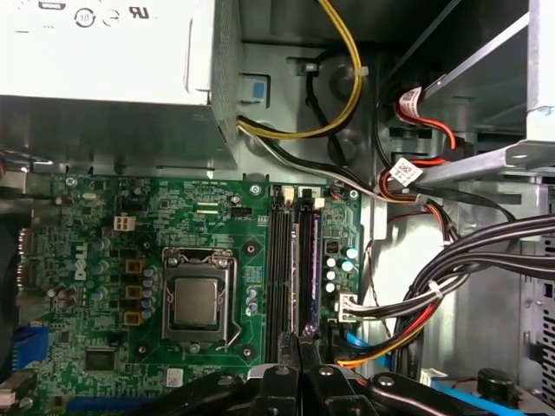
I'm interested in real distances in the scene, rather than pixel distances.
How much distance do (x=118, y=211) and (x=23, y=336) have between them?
0.336ft

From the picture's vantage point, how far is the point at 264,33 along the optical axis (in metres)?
0.25

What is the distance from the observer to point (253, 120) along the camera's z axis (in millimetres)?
264

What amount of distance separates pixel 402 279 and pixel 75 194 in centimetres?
25.5

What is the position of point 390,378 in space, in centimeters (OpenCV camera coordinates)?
(3.4, 4.9, 10.1)

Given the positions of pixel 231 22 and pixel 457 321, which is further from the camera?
pixel 457 321

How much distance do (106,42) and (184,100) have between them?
3.1 cm

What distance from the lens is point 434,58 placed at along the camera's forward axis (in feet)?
0.62

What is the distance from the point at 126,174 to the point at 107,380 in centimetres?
14.9

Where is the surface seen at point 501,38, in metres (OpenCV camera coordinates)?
(0.090, -0.070, 0.136)

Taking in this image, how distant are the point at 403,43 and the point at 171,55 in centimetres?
20.1

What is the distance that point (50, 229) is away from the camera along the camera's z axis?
0.24m

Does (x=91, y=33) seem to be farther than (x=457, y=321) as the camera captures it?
No

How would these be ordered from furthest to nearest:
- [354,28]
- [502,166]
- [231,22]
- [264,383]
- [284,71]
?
[284,71]
[354,28]
[231,22]
[502,166]
[264,383]

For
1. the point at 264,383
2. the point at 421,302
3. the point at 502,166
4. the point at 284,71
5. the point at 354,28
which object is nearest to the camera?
the point at 264,383

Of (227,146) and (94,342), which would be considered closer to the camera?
(227,146)

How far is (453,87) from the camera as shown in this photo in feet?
0.59

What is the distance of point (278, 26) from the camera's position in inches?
9.50

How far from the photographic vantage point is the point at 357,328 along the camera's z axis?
0.25 m

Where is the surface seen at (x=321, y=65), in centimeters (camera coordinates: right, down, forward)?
(3.5, -11.5, 26.6)

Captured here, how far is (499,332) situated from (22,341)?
35.4cm

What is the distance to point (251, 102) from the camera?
264 millimetres

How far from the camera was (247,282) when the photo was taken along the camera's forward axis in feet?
0.82
